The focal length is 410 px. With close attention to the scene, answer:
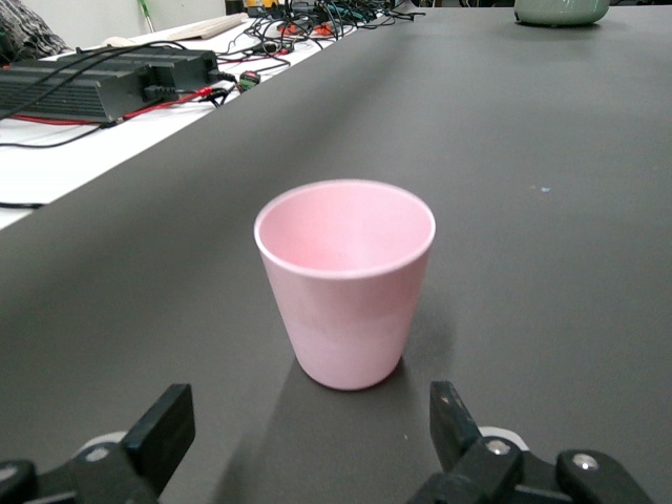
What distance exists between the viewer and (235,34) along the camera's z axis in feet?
4.06

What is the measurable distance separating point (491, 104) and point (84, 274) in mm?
535

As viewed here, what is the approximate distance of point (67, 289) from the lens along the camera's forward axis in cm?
27.3

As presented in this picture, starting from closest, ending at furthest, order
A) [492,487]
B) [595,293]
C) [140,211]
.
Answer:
[492,487]
[595,293]
[140,211]

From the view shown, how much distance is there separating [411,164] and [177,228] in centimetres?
23.2

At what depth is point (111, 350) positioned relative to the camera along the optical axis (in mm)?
228

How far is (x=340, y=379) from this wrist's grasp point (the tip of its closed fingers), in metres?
0.03

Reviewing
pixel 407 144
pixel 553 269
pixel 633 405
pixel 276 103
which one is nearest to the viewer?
pixel 633 405

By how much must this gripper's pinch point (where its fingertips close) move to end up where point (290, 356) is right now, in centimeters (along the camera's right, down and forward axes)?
(-1.6, -0.8, 5.6)

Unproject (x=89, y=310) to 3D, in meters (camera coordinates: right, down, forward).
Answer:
(-0.158, 0.034, 0.256)

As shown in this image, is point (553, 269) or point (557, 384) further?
point (553, 269)

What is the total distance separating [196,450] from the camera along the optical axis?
17.8cm

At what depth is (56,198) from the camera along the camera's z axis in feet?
1.28

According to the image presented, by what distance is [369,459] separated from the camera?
17.2 centimetres

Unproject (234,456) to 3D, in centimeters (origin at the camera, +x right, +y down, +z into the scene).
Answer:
(-4.5, 8.7, 17.5)

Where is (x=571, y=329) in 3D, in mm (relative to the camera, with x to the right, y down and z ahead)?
(130, 41, 227)

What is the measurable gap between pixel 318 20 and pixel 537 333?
126.9 cm

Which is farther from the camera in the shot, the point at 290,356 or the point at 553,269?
the point at 553,269

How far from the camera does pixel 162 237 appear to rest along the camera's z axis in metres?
0.32

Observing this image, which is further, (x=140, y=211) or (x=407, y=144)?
(x=407, y=144)

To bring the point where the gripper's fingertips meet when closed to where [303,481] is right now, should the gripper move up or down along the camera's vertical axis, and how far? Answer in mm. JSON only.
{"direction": "down", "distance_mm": 30}

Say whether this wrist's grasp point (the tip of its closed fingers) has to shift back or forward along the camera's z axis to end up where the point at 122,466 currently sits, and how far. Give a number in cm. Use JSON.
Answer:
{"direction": "back", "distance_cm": 6.5}

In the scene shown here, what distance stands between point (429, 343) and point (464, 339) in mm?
20

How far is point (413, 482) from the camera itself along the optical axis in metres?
0.16

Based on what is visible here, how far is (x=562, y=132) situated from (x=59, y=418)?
0.53m

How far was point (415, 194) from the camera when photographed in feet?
1.19

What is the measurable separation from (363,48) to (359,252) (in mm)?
871
